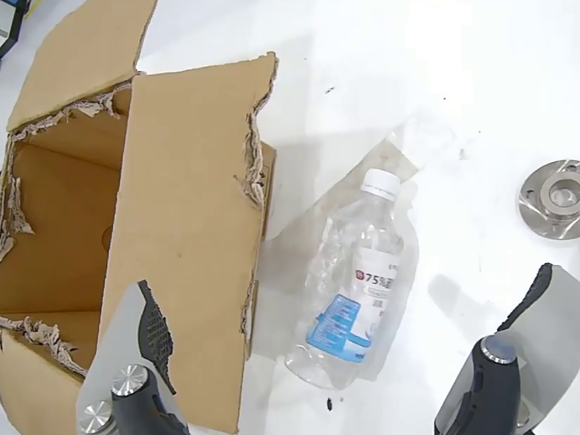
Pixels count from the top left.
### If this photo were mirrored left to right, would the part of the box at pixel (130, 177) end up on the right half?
yes

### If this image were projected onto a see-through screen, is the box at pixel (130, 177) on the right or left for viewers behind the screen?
right

